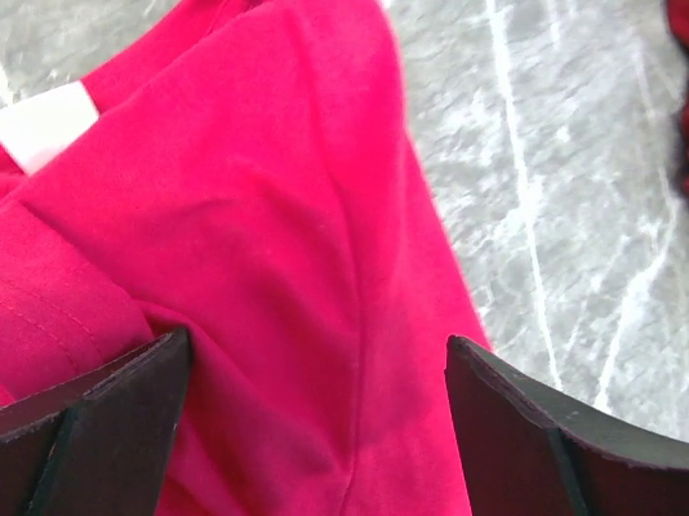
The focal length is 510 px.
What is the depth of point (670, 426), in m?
0.277
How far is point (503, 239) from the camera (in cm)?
23.7
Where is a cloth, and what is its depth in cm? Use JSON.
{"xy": [241, 203], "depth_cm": 15.9}
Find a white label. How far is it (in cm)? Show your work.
Pixel: (41, 125)
Edges: (5, 149), (85, 89)
Apparent size = √((85 - 5)² + (149 - 89)²) = 100 px
Actual size ≈ 3.0 cm
Distance = focal length · actual size / apparent size = 510 · 3.0 / 100 = 15.3 cm
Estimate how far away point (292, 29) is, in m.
0.170
